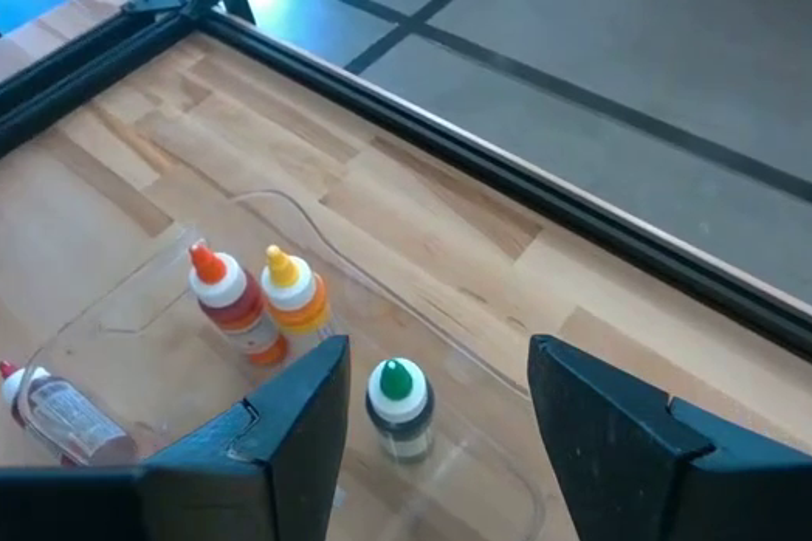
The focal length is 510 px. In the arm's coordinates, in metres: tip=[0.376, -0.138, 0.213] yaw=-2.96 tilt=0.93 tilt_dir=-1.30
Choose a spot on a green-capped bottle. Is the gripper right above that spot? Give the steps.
Green-capped bottle: at (400, 402)
Where the gripper would land: (468, 511)
Offset right in the picture ≈ -0.027 m
Offset up in the picture ≈ 0.032 m
Picture right, in the arm's axes = (cos(yaw), sin(yaw)) = (cos(-2.96), sin(-2.96)) = (-0.984, -0.181)
Picture up, in the arm's axes = (-sin(yaw), cos(yaw)) = (0.181, -0.984)
Move = offset right × picture right + offset up × picture up = -0.027 × (-0.984, -0.181) + 0.032 × (0.181, -0.984) = (0.032, -0.027) m
Goal = tip + move = (0.376, -0.138) + (0.032, -0.027) = (0.408, -0.165) m
Length of the move = √(0.032² + (-0.027)²) = 0.042 m
Lined up (within 0.02 m)? 0.042 ≥ 0.02, so no
